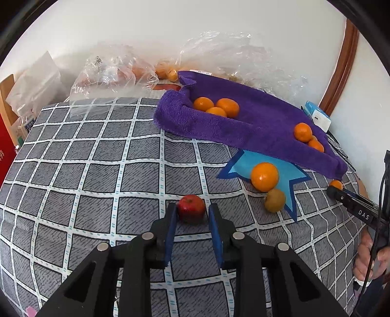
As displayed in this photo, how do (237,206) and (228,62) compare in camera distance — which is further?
(228,62)

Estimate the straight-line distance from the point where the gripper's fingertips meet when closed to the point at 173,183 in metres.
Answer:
0.031

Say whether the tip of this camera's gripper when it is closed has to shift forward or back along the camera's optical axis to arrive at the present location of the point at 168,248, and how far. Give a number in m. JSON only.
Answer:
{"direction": "back", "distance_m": 0.057}

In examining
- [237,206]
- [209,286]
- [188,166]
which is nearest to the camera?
[209,286]

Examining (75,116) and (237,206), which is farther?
(75,116)

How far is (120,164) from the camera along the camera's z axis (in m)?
0.142

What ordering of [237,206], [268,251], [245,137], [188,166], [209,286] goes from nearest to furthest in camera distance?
[268,251], [209,286], [237,206], [188,166], [245,137]

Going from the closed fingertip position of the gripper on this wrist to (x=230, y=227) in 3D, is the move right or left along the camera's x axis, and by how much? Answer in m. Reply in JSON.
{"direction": "right", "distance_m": 0.024}

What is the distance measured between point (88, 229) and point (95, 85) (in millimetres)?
253

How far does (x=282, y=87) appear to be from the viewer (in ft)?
1.215

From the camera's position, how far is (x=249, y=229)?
0.121 meters

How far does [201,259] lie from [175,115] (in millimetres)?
154

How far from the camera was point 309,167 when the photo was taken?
207mm

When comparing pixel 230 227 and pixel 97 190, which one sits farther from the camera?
pixel 97 190

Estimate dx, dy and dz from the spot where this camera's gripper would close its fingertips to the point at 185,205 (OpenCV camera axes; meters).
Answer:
(-0.006, -0.007, -0.018)

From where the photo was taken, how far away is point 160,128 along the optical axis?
0.183 m

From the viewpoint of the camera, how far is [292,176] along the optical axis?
18.7 cm

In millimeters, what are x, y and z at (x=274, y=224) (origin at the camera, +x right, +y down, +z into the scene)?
(85, 56, 131)

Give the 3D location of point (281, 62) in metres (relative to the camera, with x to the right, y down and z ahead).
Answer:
(0.316, -0.382, 0.359)

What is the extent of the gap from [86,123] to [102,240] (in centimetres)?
17.1

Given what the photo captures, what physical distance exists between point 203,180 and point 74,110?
0.236 meters

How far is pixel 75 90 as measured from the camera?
181 mm

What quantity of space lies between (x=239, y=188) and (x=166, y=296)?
123 mm

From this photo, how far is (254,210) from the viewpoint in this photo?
0.136 meters

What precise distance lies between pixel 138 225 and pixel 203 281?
0.067 metres

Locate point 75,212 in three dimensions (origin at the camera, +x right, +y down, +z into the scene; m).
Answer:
(-0.106, 0.038, 0.100)

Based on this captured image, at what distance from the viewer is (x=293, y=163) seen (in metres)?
0.204
